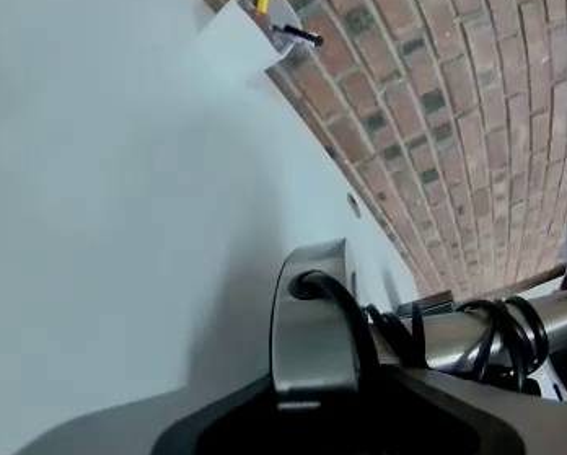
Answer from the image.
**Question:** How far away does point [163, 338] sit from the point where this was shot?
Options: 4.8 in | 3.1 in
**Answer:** 4.8 in

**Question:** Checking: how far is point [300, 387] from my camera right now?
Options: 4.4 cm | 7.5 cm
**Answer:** 7.5 cm

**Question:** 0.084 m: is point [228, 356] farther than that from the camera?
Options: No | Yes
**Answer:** Yes

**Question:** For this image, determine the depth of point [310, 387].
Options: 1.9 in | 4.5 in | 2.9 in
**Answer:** 2.9 in

